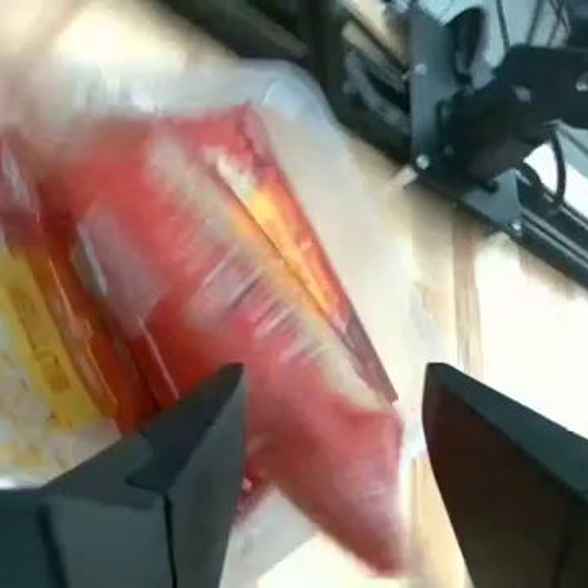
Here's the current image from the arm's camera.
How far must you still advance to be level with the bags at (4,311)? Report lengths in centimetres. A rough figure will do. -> around 6 cm
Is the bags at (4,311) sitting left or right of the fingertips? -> left
